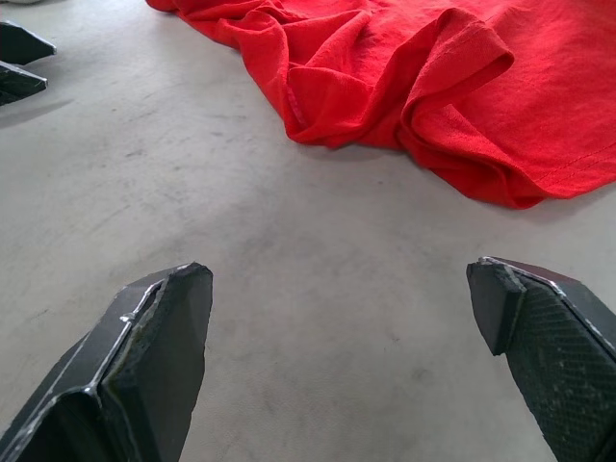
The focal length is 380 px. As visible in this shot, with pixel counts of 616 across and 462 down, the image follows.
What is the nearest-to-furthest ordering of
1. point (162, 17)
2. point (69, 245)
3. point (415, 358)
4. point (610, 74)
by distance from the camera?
1. point (415, 358)
2. point (69, 245)
3. point (610, 74)
4. point (162, 17)

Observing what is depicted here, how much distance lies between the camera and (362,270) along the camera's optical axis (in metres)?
0.14

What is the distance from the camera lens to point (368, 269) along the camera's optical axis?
0.14 m

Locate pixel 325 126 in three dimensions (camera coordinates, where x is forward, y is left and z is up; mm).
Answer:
(183, -9, 49)

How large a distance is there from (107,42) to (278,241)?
0.25 m

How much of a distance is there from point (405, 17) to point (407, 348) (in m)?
0.24

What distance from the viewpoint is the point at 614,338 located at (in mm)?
61

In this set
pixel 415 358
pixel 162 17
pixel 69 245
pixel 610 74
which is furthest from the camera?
pixel 162 17

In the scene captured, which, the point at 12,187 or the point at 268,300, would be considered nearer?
the point at 268,300

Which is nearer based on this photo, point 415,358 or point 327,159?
point 415,358

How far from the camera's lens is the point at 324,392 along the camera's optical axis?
0.380 ft

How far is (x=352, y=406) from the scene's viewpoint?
113mm

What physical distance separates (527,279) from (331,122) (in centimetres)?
12.8

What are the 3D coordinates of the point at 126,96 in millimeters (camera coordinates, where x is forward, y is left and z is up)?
(237, 115, 84)

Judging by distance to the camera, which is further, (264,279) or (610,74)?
(610,74)

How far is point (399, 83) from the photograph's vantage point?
0.18 metres

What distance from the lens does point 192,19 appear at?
0.977 ft

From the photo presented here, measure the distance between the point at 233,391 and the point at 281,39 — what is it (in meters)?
0.20

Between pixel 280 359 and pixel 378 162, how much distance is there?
0.342 ft

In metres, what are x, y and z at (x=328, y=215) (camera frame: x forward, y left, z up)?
(0.162, -0.009, 0.006)

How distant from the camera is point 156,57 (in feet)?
0.89

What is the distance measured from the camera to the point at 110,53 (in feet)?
0.92

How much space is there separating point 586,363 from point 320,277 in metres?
0.09
